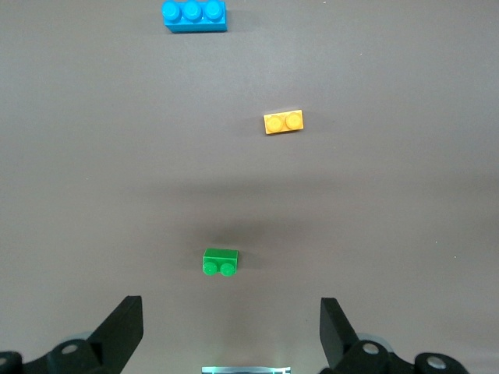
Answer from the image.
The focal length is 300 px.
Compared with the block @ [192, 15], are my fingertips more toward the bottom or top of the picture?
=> bottom
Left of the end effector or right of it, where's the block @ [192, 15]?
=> left
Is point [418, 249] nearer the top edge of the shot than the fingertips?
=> yes
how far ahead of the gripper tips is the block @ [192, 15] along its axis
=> 31.1 centimeters
